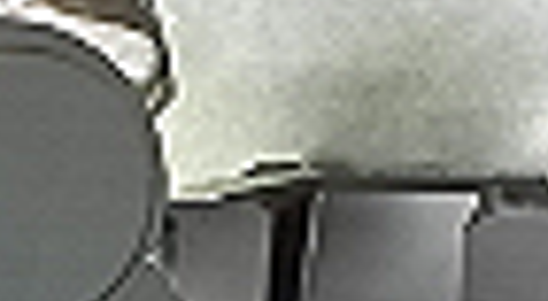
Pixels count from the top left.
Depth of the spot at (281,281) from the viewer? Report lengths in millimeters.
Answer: Looks like 616 millimeters.
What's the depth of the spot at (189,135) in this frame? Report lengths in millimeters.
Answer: That's 1133 millimeters.
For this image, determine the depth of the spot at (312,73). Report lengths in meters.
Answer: I'd estimate 0.931 meters.
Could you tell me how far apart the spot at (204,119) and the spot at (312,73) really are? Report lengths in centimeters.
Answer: Approximately 24.0 centimeters.
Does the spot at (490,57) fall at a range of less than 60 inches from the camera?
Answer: Yes.
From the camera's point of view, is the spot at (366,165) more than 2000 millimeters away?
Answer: No.
